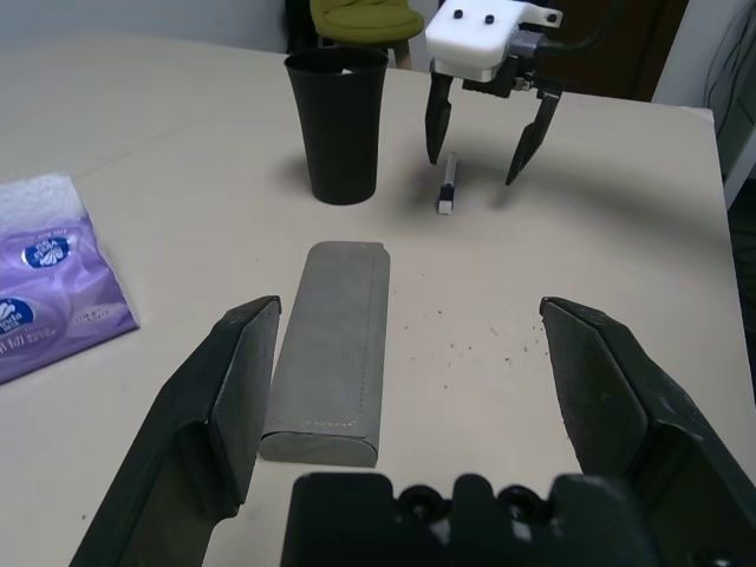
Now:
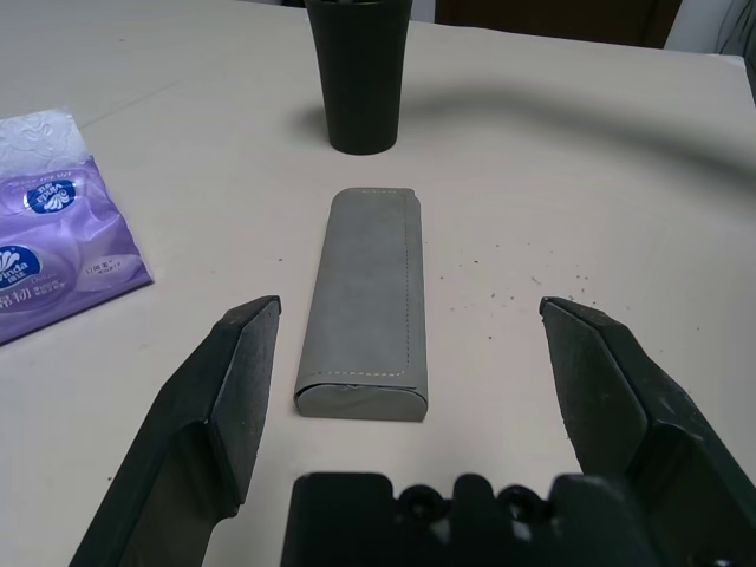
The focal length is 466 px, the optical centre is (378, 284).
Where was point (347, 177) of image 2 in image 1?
[324, 230]
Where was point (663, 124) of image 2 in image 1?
[629, 177]
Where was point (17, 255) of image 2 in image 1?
[12, 307]
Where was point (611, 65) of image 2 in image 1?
[587, 117]
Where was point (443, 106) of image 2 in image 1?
[424, 157]
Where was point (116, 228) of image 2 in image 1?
[105, 280]
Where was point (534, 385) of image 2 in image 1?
[481, 434]
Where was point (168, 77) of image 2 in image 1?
[169, 125]
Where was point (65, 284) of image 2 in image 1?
[56, 331]
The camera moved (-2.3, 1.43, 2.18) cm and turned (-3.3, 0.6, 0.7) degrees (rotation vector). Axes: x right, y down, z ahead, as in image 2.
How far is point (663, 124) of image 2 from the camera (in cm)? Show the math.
Match in image 1: (629, 177)
Lens distortion: small
With the camera's turn undone = (629, 177) rotated by (3.3, -0.6, -0.7) degrees = (625, 146)
Disparity in x = 625 - 663 = -38 px
Pixels from centre = 625 - 378 = 247 px
Depth = (focal length * move right - pixels from centre * move ahead) / disparity = (466 * (-2.3) - 247 * 2.18) / (-38) = (-1071.8 - 538.46) / (-38) = -1610.26 / (-38) = 42.4 cm
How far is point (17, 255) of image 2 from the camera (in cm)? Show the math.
Match in image 1: (12, 307)
Lens distortion: small
With the camera's turn undone = (12, 307) rotated by (3.3, -0.6, -0.7) degrees = (5, 285)
Disparity in y = 285 - 255 = 30 px
Pixels from centre = 285 - 284 = 1 px
Depth = (focal length * move down - pixels from centre * move ahead) / disparity = (466 * 1.43 - 1 * 2.18) / 30 = (666.38 - 2.18) / 30 = 664.2 / 30 = 22.1 cm
